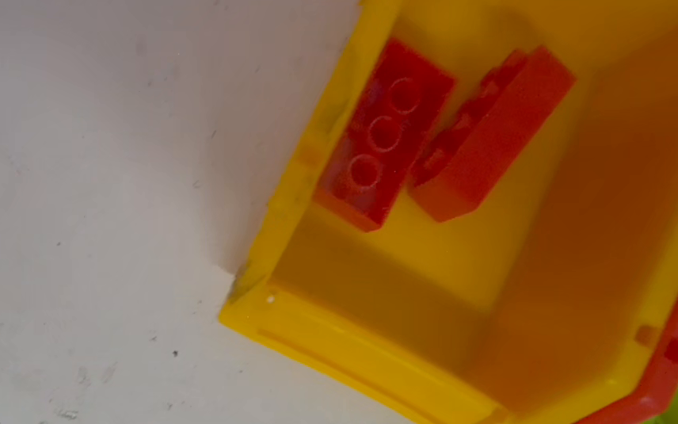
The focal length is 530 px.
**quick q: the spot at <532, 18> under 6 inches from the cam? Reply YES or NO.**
NO

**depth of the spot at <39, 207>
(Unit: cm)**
21.1 centimetres

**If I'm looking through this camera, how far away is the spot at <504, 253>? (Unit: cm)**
25.6 centimetres

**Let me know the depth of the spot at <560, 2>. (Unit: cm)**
25.1 centimetres

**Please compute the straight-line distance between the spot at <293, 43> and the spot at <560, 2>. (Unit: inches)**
4.2 inches

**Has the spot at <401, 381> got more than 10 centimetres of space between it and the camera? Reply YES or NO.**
YES

